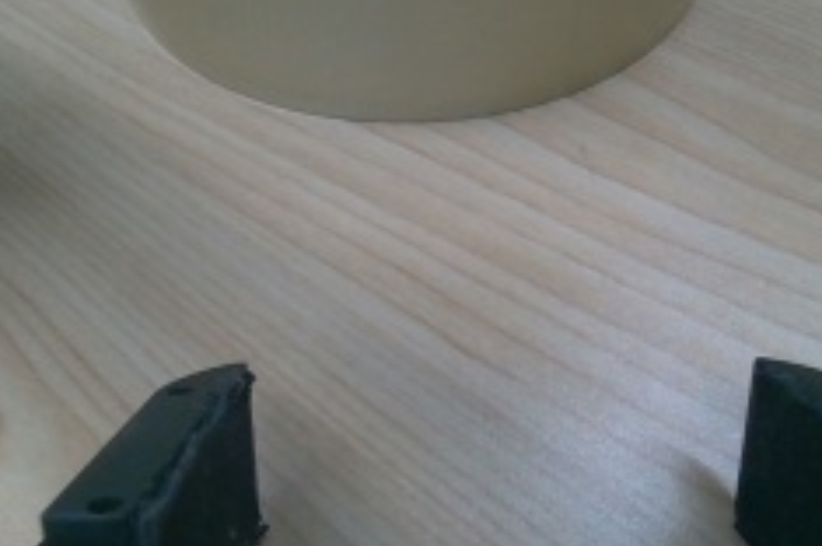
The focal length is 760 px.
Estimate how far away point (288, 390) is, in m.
0.115
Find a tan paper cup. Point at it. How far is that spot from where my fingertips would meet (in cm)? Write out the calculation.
Where the fingertips would meet: pixel (491, 415), depth ≈ 11.2 cm
Tan paper cup: pixel (386, 29), depth ≈ 12.6 cm
Ahead = object depth - fingertip depth = 12.6 - 11.2 = 1.4 cm
Right of the fingertips ≈ -1.6 cm
Down from the fingertips ≈ -6.3 cm
Straight-line distance = √(ahead² + right² + down²) = √(1.4² + (-1.6)² + (-6.3)²) = 6.6 cm
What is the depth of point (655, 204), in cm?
13.3
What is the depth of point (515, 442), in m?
0.110
